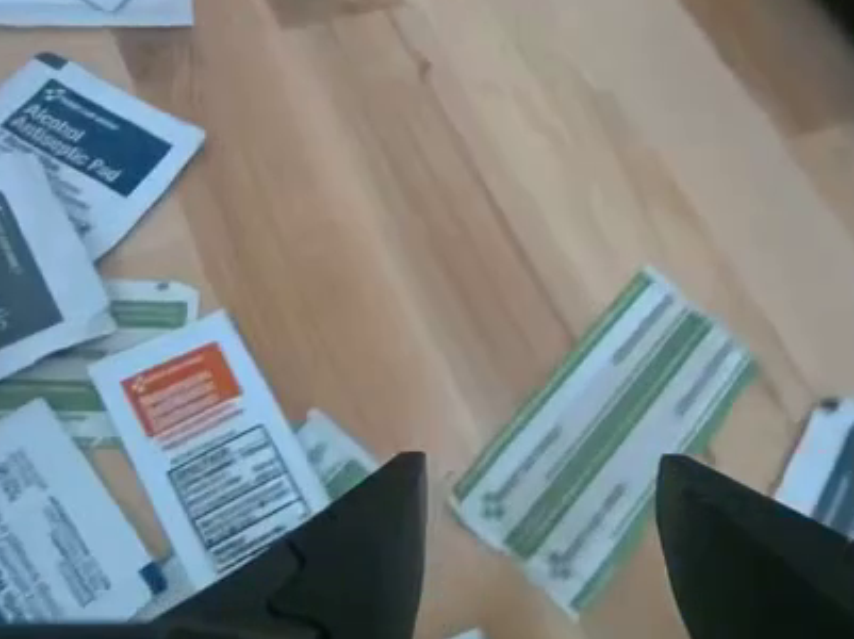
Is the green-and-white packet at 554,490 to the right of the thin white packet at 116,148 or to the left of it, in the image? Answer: right
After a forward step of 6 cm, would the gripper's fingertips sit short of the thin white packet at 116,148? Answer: yes
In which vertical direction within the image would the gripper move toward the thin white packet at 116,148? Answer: up
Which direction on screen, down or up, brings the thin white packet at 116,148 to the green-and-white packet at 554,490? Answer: down
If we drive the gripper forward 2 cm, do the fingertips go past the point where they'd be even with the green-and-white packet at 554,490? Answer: no
